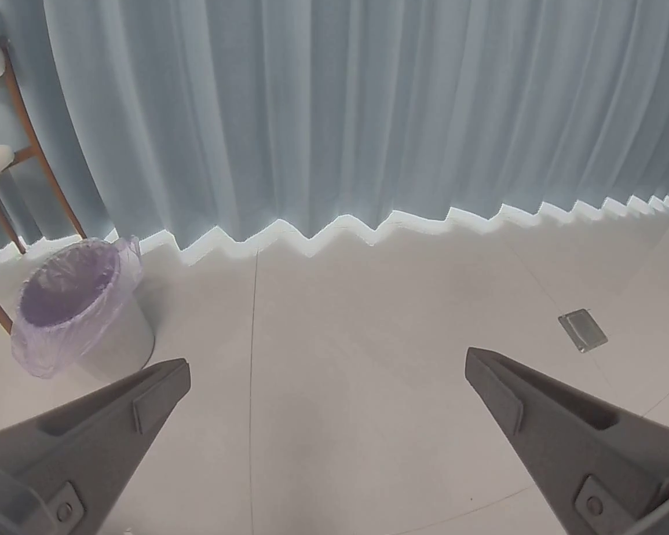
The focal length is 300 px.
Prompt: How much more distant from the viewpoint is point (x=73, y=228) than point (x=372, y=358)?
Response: Around 20.8 centimetres deeper.

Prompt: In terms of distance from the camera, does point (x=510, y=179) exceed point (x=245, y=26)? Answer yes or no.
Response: yes

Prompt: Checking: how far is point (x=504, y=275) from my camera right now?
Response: The depth is 78.1 centimetres.

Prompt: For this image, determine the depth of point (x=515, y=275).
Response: Approximately 78.0 centimetres.

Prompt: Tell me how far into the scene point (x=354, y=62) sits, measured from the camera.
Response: Roughly 57.3 centimetres.

